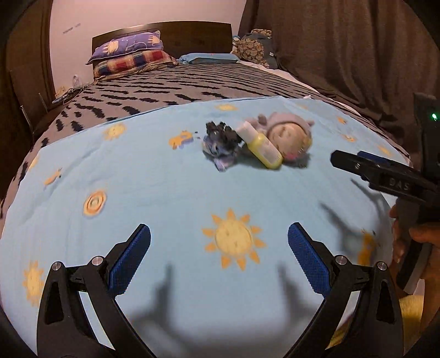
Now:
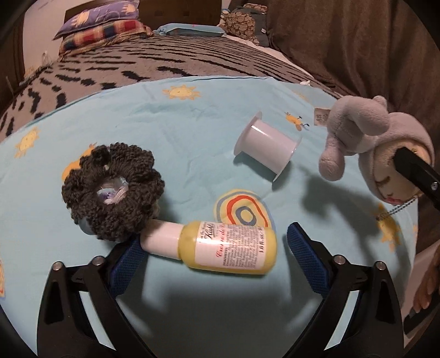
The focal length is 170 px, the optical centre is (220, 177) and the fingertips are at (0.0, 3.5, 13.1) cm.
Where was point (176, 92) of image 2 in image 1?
[224, 107]
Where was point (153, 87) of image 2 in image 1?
[207, 104]
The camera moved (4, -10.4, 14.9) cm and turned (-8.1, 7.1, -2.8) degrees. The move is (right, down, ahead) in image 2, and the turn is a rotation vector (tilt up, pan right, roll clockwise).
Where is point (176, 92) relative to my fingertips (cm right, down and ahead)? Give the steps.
In image 1: (224, 107)
Lens distortion: too large to triangulate
Estimated depth: about 23.5 cm
Right of the camera: about -6.9 cm
Down from the camera: about -13.2 cm
Offset = (right, down, depth) - fingertips = (-6.9, -13.2, 23.5) - (0.0, 3.5, 13.1) = (-6.9, -16.7, 10.4) cm
Between the fingers? no
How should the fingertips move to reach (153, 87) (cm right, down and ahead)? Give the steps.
In image 1: (207, 104)
Lens distortion: too large to triangulate
Estimated depth: about 24.0 cm
Right of the camera: about -11.3 cm
Down from the camera: about -15.0 cm
Offset = (right, down, depth) - fingertips = (-11.3, -15.0, 24.0) - (0.0, 3.5, 13.1) = (-11.3, -18.5, 10.9) cm
Between the fingers? no
